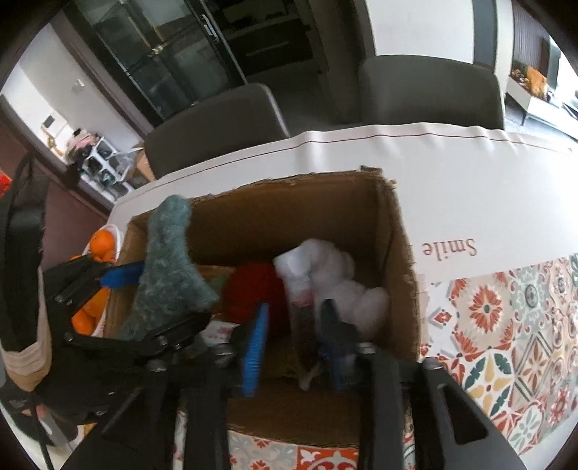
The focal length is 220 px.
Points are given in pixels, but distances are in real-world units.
What's the straight distance from pixel x=343, y=127 over to pixel x=275, y=295?

A string stretched from pixel x=343, y=127 to pixel x=275, y=295 would measure 1.509 m.

In this image, which is closer: pixel x=292, y=260 or pixel x=275, y=295?

Comparing pixel x=292, y=260 with pixel x=275, y=295, the nearer to the camera is pixel x=292, y=260.

Check if pixel x=343, y=127 is closer to camera than pixel x=213, y=145. (Y/N)

N

Which is farther from the spot the photo was taken from, pixel x=444, y=157 or pixel x=345, y=290?

Of pixel x=444, y=157 and pixel x=345, y=290, the one with the larger depth is pixel x=444, y=157.

Estimate depth: pixel x=168, y=113.

From the viewpoint of this photo, pixel x=168, y=113 is 1.156 m away.

